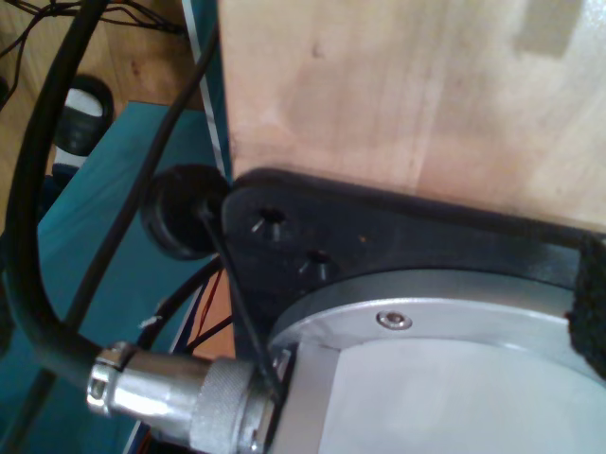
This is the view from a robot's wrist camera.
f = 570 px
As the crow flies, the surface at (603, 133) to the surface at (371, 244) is 2 in.
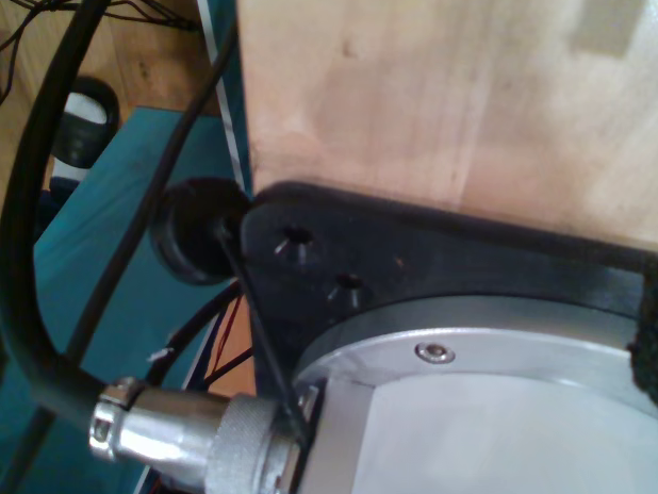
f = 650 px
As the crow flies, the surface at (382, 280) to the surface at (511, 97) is 2 in.
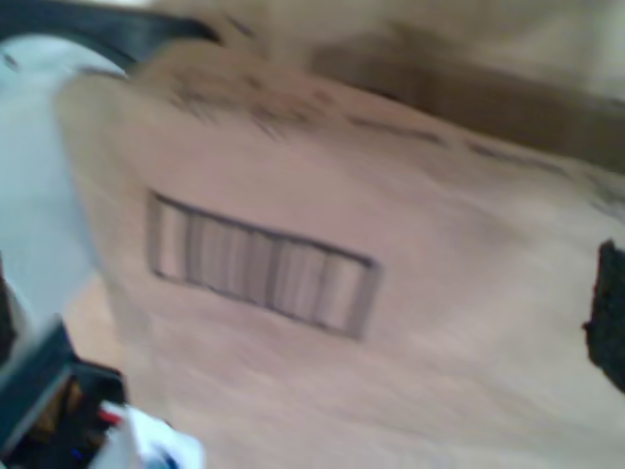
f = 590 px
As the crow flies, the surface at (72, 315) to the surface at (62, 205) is 9 in.
